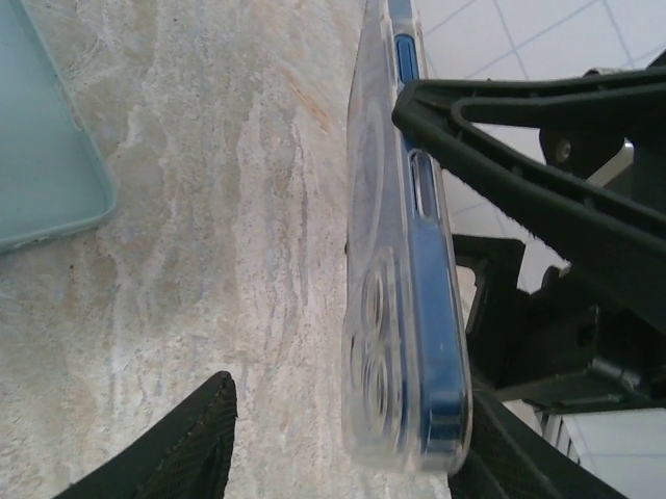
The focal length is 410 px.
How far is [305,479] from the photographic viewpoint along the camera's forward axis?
0.210 m

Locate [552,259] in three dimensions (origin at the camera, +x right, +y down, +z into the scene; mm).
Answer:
(260, 9, 478)

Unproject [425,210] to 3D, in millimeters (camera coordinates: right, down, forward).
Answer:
(20, -9, 89)

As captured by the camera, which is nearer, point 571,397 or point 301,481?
point 571,397

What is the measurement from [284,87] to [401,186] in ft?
0.774

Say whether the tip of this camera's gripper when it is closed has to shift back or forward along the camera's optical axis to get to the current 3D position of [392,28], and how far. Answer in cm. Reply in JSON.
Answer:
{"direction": "forward", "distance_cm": 2.6}

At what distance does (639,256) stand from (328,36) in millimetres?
363

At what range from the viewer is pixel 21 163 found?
0.157 metres

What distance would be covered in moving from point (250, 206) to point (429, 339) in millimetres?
181

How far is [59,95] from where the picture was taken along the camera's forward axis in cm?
17.6

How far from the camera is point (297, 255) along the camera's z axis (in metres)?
0.255

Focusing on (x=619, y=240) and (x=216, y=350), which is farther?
(x=216, y=350)

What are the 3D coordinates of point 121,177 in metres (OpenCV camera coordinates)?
(-0.097, -0.034, 0.186)

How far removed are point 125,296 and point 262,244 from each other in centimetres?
8.4

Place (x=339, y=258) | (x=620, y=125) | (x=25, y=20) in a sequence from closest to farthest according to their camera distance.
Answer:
1. (x=620, y=125)
2. (x=25, y=20)
3. (x=339, y=258)

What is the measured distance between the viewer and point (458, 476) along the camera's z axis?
8.2 centimetres

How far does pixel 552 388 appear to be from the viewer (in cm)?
12.5

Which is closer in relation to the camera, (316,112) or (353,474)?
(353,474)

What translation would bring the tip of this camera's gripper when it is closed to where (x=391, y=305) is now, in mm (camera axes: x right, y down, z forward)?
(11, -22, -9)

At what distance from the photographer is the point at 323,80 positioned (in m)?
0.341

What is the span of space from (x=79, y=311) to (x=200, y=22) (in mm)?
193

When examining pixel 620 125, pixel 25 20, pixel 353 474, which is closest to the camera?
pixel 620 125

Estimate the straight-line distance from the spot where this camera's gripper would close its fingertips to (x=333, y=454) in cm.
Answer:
15.6

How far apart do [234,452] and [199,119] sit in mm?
176

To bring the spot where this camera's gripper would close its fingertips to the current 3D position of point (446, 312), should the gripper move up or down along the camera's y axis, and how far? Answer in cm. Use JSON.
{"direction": "up", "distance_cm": 2.1}

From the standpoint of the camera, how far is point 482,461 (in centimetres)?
7.0

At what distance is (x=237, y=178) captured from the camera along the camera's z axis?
23.8cm
